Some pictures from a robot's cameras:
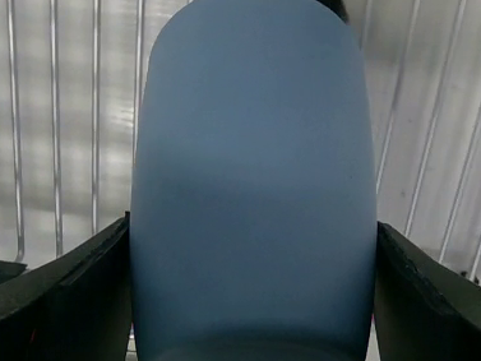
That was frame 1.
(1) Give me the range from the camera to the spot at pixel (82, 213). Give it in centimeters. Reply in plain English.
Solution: That's 36.2 centimetres.
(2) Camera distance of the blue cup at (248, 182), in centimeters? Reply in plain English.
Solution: I'd estimate 11.4 centimetres.
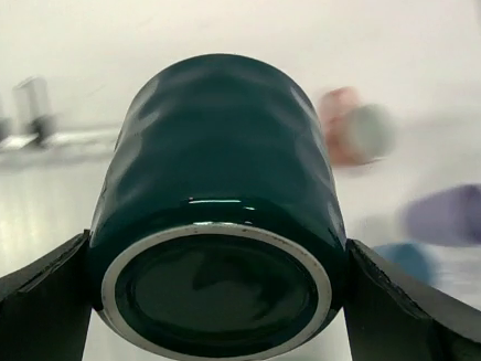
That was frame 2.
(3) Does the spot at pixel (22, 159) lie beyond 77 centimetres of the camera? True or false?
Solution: false
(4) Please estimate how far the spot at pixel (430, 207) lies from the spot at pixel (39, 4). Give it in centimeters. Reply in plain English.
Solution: 52.9 centimetres or so.
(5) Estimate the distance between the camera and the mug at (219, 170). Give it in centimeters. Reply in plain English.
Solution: The depth is 11.5 centimetres.
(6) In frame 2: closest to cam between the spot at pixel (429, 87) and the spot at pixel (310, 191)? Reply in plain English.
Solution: The spot at pixel (310, 191) is the nearer one.
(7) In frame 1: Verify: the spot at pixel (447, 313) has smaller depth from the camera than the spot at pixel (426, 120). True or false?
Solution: true
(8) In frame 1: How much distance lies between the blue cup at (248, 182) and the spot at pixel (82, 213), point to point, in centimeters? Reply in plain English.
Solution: About 27.4 centimetres apart.
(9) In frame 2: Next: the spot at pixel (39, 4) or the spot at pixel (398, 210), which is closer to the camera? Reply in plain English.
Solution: Should be the spot at pixel (39, 4).
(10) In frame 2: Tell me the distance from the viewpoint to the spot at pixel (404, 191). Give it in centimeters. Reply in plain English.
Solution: Estimated at 62.7 centimetres.
